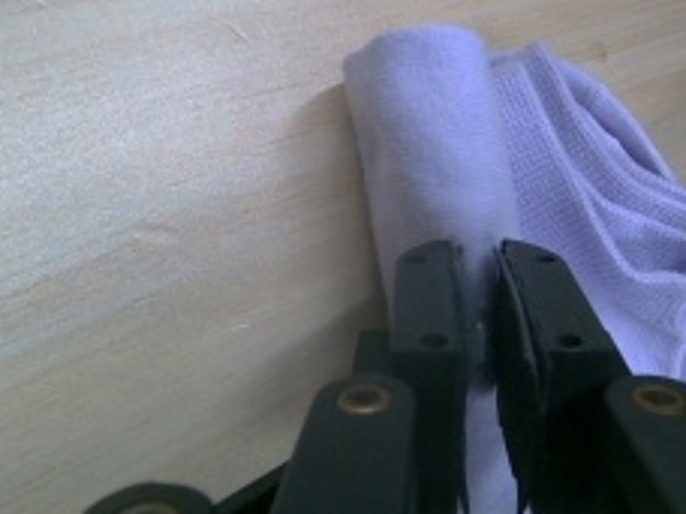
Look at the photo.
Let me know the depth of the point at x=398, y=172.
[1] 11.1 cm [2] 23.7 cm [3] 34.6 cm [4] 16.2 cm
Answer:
1
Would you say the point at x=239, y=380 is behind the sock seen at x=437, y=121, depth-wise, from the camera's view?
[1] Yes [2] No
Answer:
1
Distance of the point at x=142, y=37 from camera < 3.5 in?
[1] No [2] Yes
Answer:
1
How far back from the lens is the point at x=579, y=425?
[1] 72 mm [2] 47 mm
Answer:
1
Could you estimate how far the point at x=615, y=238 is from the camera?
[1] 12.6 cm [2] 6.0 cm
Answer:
1
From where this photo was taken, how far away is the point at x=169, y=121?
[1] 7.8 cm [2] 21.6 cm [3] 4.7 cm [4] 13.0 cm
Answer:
4
